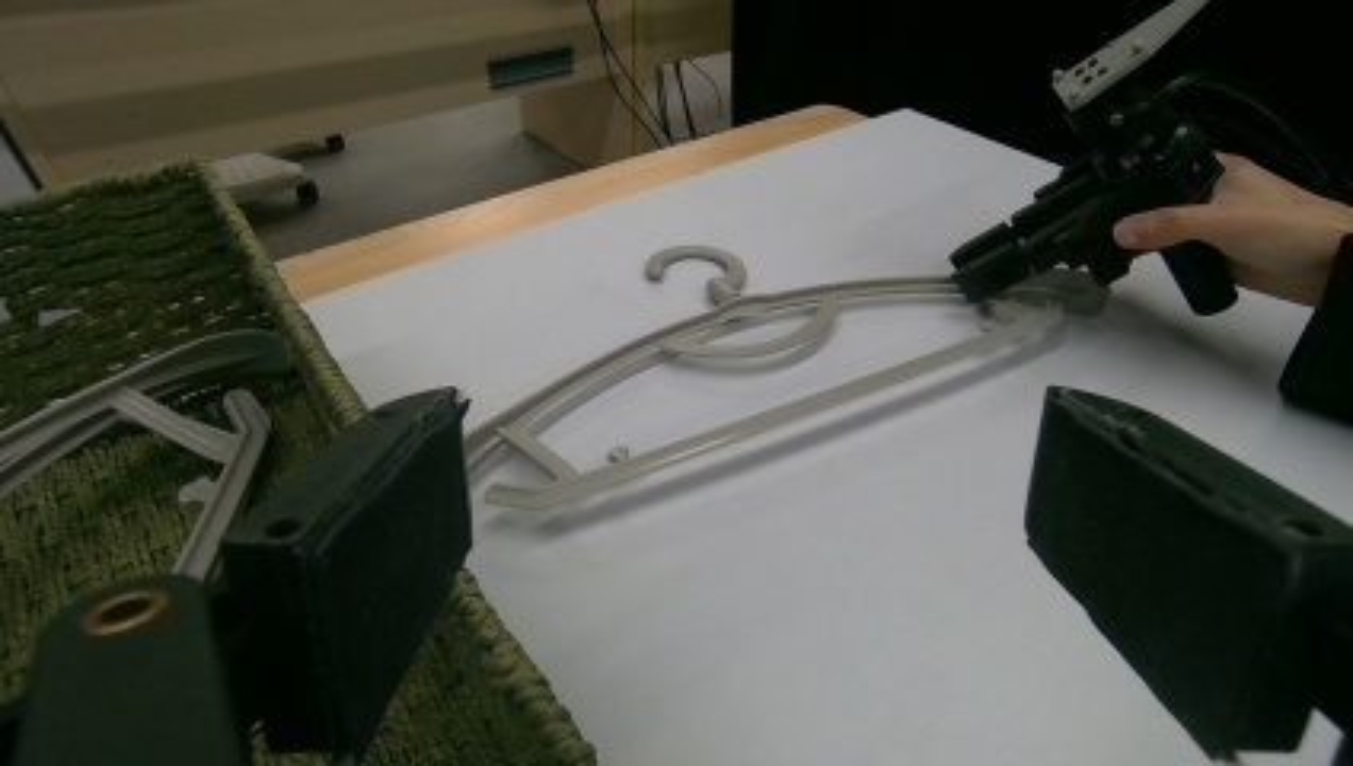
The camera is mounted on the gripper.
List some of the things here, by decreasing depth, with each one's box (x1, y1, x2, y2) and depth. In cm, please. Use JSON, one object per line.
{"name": "green woven basket", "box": [0, 160, 597, 766], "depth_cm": 28.6}
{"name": "gray plastic hanger", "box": [0, 329, 290, 578], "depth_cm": 25.1}

